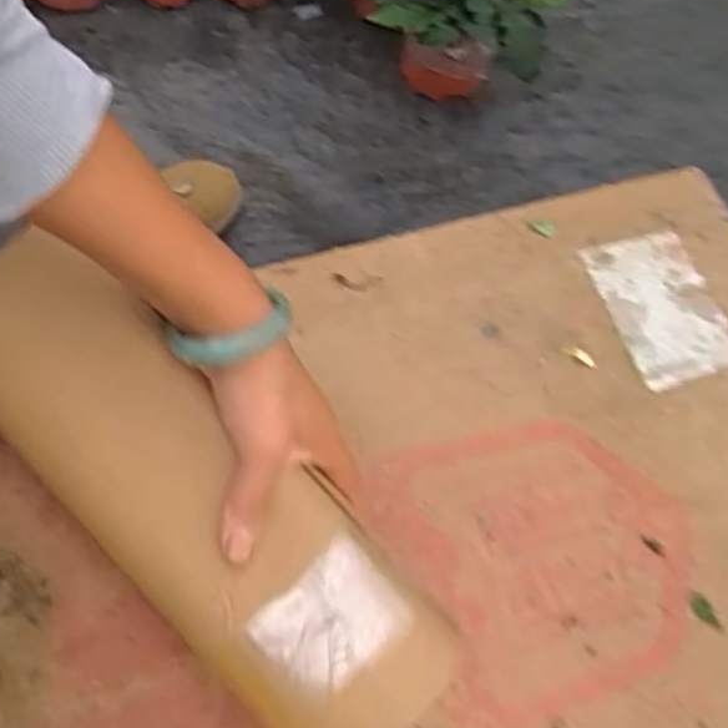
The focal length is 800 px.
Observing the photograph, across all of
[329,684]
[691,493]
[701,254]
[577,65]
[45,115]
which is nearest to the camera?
[45,115]

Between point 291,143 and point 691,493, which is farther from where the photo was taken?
point 291,143

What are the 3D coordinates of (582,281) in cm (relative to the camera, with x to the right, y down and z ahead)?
(14.3, -6.0, 57.5)

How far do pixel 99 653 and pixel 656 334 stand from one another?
1.300 feet

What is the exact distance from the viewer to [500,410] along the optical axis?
20.77 inches

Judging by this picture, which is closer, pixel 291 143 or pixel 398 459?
pixel 398 459

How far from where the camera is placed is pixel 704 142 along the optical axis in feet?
3.081

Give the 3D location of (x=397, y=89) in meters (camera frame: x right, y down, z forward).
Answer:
(0.038, -0.325, 0.927)

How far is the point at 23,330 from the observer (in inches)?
14.98

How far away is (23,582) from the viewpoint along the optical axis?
442mm

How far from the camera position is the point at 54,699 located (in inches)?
16.83

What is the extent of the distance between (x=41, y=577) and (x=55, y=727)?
7.4cm

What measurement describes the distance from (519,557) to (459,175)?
52.4 cm

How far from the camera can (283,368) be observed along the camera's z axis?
370 mm

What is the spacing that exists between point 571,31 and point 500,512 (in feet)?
2.396

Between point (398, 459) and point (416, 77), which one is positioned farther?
point (416, 77)

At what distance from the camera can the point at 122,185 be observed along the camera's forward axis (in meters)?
0.302

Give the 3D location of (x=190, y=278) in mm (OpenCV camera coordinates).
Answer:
(-74, -36, 331)

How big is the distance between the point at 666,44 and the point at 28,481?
903 millimetres

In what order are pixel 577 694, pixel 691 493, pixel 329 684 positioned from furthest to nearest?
pixel 691 493 → pixel 577 694 → pixel 329 684

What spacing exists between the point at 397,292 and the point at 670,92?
596mm

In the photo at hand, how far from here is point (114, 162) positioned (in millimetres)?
299

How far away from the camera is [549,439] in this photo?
0.526 metres
